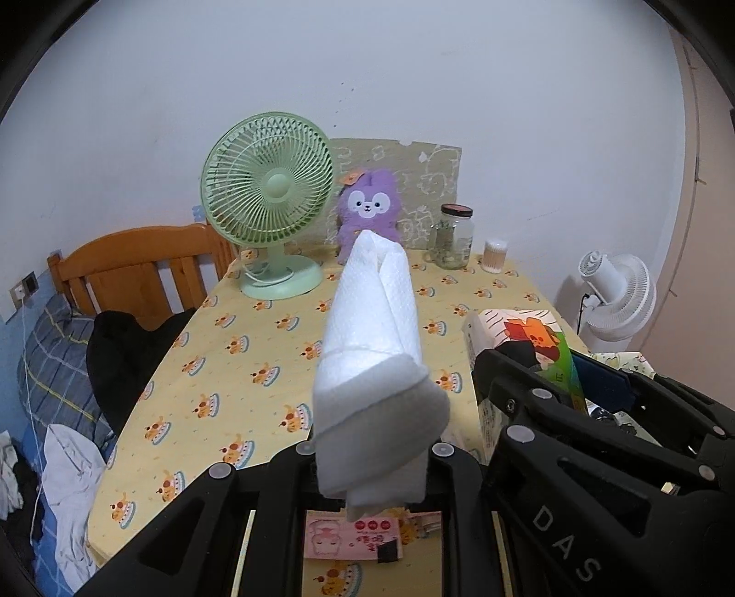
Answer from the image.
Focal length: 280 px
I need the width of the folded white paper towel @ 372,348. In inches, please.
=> ~1.0 inches.
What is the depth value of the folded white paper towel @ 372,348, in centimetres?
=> ~6.6 centimetres.
